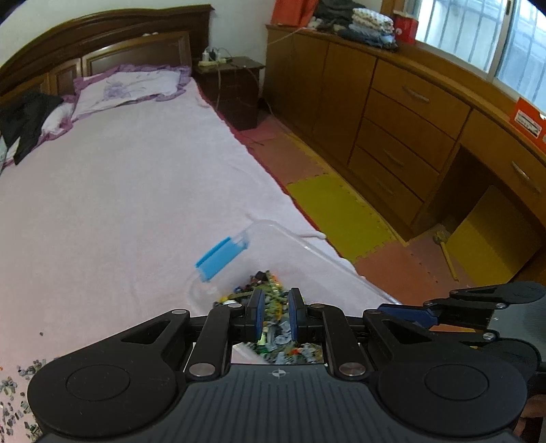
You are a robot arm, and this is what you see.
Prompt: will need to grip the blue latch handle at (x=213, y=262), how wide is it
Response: It measures about 1.5 inches.

